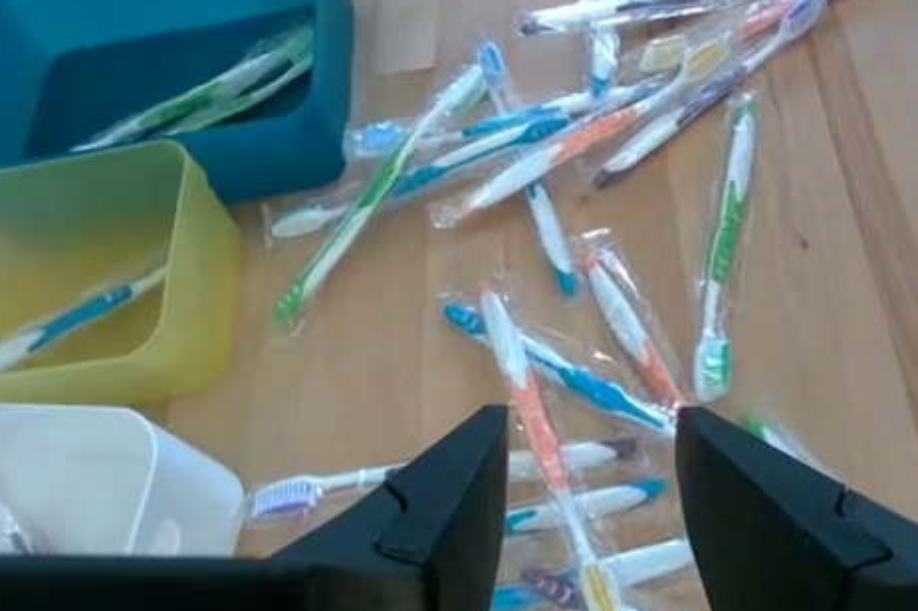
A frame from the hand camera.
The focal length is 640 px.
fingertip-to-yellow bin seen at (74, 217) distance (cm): 39.5
